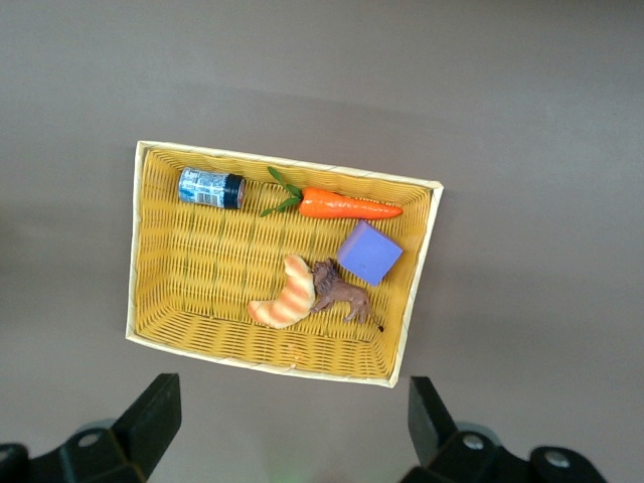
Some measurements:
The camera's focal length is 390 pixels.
hand move to the purple block (centimeters; use signs: + is right and up and forward): [+7.1, +0.4, +35.2]
gripper tip distance to the striped croissant (centimeters): 40.2
L/R offset from the gripper to the yellow basket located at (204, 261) (centimeters; count right as positive): -16.3
approach-axis distance from fingertips to the yellow basket (centimeters): 41.8
